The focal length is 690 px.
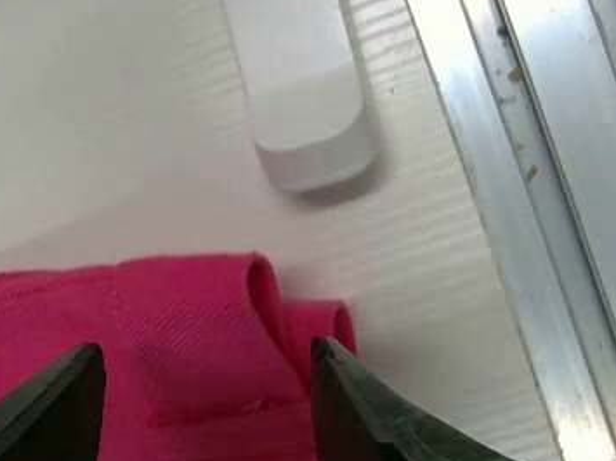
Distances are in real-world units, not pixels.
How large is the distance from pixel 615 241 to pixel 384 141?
0.219 feet

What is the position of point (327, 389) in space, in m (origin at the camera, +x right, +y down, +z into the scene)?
(0.003, 0.028, 0.121)

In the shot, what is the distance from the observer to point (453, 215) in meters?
0.189

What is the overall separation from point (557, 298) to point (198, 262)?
9.8cm

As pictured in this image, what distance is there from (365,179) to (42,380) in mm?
108

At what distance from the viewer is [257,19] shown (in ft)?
0.561

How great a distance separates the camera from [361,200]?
0.193m

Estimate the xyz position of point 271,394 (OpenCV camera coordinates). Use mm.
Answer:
(-9, 40, 167)

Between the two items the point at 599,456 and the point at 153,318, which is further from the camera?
the point at 599,456

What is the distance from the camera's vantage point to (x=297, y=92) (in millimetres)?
166

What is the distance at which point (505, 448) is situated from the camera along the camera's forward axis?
19.2 centimetres

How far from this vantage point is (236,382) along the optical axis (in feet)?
0.545

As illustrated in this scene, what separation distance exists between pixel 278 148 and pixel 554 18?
0.082 m

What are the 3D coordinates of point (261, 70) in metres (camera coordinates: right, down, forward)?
(-0.012, -0.039, 0.169)

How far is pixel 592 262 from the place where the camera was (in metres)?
0.192

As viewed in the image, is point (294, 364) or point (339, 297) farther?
point (339, 297)

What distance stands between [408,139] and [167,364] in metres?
0.087

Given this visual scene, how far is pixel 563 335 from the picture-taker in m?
0.191

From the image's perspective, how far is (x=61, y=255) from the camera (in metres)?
0.210

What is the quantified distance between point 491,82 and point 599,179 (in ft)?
0.125
